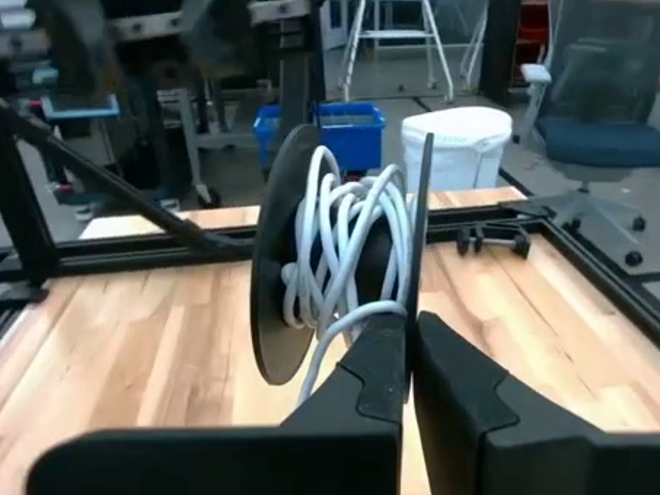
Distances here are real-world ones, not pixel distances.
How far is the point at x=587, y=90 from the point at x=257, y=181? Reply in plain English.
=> 5.8 feet
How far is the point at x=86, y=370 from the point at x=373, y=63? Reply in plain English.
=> 17.6 feet
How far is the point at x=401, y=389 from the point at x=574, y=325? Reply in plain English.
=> 1.7 feet
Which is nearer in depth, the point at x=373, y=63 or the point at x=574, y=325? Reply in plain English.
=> The point at x=574, y=325 is closer to the camera.
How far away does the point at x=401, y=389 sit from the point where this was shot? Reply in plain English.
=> Maybe 0.2 feet.
